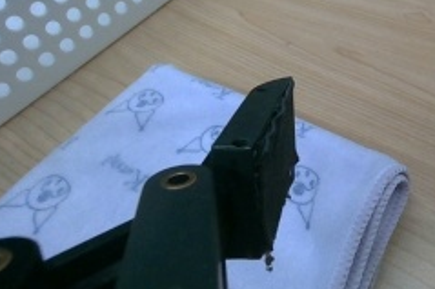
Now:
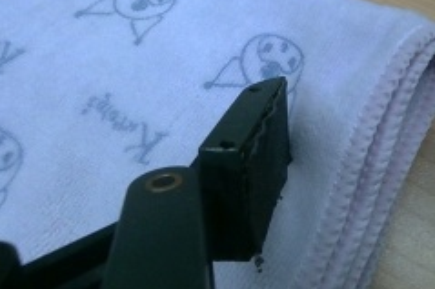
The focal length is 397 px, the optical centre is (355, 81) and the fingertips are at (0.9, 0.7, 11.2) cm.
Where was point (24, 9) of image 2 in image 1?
[146, 148]
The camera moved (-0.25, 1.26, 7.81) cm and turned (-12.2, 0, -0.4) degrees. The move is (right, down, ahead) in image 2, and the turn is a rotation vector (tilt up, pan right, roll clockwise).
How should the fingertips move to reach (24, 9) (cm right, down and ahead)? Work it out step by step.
Same point in image 1: (146, 148)
Lens distortion: small
Corrected for the turn = (146, 148) rotated by (12.2, 0, 0.4) degrees = (148, 61)
Parallax in x = 148 - 24 = 124 px
Pixels from centre = 148 - 355 = -207 px
Depth = (focal length × move right - pixels from centre × move ahead) / parallax = (397 × (-0.25) - (-207) × 7.81) / 124 = (-99.25 - (-1616.67)) / 124 = 1517.42 / 124 = 12.2 cm
Right of the camera = (x - centre x) × depth / focal length = (24 - 355) × 12.2 / 397 = -10.2 cm
Down from the camera = (y - centre y) × depth / focal length = (9 - 81) × 12.2 / 397 = -2.2 cm
Offset = (right, down, depth) - fingertips = (-10.2, -2.2, 12.2) - (0.9, 0.7, 11.2) = (-11.1, -2.9, 1.0) cm
If I closed now, would that point be between the fingertips? no
